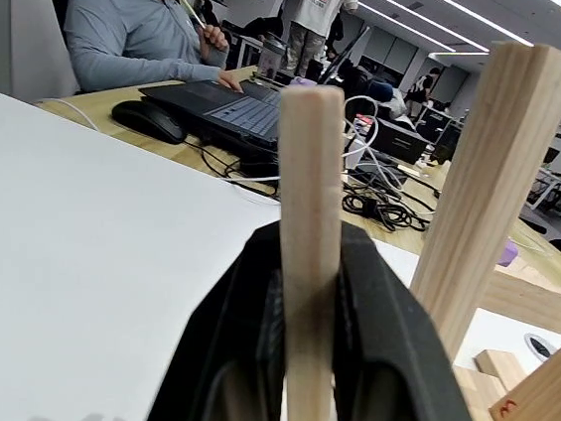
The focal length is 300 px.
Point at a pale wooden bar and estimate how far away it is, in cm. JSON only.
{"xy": [311, 163], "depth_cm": 6.2}
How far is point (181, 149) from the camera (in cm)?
48.4
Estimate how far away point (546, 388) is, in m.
0.202
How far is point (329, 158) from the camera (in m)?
0.062
